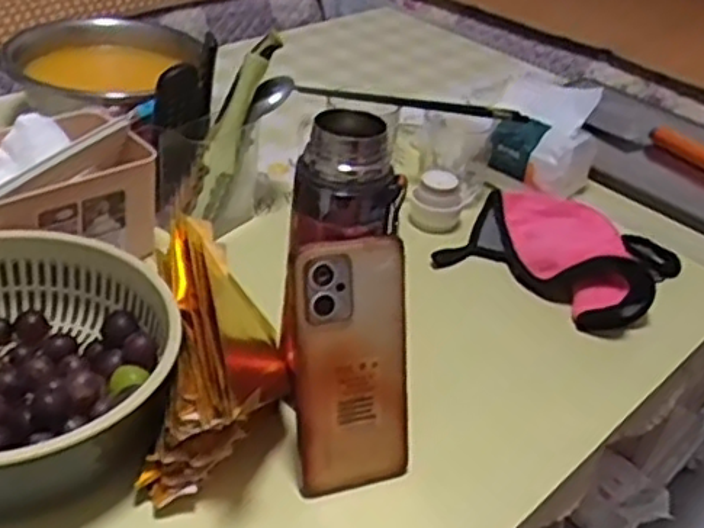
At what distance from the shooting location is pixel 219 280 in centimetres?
59.6

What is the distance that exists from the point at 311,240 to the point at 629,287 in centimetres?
31.5

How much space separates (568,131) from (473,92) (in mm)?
314

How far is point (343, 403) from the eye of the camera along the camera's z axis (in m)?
0.522

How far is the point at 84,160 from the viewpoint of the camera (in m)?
0.723

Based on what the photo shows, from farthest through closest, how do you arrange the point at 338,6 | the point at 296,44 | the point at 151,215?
the point at 338,6
the point at 296,44
the point at 151,215

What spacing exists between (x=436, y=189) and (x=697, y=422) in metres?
0.513

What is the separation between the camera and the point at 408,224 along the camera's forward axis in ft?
2.723

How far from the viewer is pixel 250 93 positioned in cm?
74.5

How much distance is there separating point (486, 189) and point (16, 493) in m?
0.562

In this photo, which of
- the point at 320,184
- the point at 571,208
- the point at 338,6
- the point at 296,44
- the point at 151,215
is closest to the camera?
the point at 320,184

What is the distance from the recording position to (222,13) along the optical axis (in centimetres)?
177.8

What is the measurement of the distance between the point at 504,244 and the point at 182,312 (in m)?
0.342

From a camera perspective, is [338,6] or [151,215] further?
[338,6]

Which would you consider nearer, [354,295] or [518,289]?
[354,295]

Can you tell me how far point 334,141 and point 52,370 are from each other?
262mm

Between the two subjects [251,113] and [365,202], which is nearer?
[365,202]

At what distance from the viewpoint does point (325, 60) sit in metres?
1.220

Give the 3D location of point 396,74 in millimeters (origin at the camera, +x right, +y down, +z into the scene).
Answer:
(65, -273, 1192)

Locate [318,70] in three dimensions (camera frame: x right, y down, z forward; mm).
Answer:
(-47, -275, 1175)

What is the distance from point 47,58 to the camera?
0.884 m

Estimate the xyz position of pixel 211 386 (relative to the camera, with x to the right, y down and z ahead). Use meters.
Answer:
(-0.085, 0.074, 0.497)

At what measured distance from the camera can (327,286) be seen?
0.498m
